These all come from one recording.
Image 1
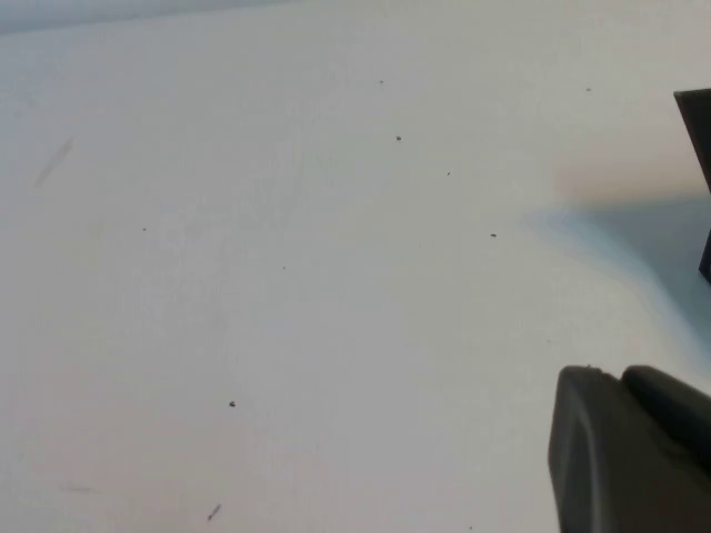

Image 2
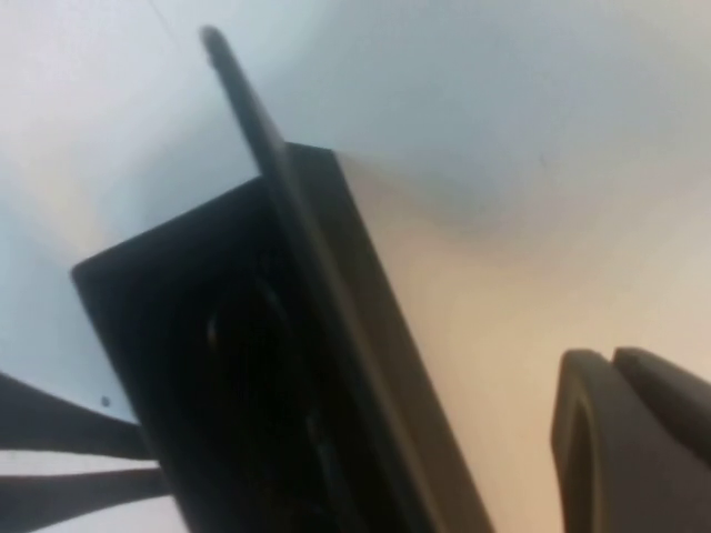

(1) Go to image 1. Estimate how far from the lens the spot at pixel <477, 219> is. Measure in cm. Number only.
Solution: 39
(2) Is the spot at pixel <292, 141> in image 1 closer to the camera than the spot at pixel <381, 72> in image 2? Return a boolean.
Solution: false
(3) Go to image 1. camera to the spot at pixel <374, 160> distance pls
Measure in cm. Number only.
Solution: 45
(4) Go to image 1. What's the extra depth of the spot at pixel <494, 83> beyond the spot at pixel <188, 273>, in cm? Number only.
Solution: 11
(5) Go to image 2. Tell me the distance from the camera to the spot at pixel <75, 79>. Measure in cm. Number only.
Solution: 28
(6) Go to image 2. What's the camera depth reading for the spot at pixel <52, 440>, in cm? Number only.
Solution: 19
